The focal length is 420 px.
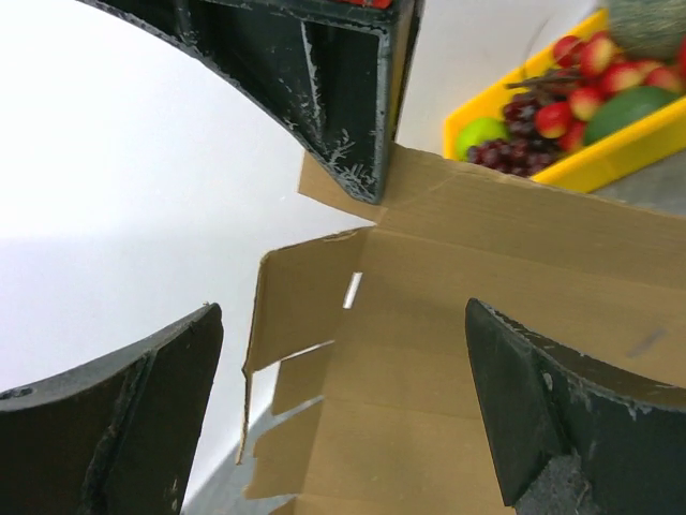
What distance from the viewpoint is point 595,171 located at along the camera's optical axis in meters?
0.438

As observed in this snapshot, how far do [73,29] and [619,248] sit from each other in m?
0.606

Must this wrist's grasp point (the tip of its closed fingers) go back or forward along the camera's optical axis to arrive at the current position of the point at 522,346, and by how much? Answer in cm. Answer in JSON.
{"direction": "back", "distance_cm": 4.8}

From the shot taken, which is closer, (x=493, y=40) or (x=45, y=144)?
(x=45, y=144)

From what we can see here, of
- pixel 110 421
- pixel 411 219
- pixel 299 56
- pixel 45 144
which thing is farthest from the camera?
pixel 45 144

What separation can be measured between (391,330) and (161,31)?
0.563ft

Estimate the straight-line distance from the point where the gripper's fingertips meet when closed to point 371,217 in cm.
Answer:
5.3

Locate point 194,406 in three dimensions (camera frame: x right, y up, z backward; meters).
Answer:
(-0.044, -0.042, -0.120)

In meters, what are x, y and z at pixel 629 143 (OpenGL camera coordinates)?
(0.269, 0.111, -0.400)

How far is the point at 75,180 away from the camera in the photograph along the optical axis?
54.9 cm

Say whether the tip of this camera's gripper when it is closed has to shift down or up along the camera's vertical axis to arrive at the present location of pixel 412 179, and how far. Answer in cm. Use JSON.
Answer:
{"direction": "up", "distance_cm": 5.1}

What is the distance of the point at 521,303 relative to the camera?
212 millimetres

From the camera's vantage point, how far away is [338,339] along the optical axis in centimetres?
23.9

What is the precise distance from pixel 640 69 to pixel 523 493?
19.32 inches

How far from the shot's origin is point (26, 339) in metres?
0.599

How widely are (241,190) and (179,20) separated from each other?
0.510 meters

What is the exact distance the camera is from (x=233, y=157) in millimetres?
598

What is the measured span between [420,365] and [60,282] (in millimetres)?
565

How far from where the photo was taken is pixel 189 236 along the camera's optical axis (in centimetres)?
61.9

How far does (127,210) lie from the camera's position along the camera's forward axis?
0.580m

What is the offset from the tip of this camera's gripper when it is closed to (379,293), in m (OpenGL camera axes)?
(0.018, 0.002, -0.068)

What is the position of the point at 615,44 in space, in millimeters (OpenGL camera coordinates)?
(303, 243, -473)

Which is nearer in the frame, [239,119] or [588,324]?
[588,324]

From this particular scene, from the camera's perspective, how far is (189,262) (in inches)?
24.90

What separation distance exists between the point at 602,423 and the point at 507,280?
14.2cm

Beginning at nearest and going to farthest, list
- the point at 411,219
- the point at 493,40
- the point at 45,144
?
the point at 411,219 → the point at 45,144 → the point at 493,40

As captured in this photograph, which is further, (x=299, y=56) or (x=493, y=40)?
(x=493, y=40)
